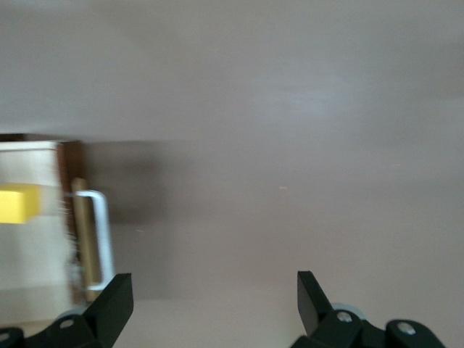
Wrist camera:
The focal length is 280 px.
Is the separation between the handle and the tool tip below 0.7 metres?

yep

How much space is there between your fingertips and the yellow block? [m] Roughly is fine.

0.43

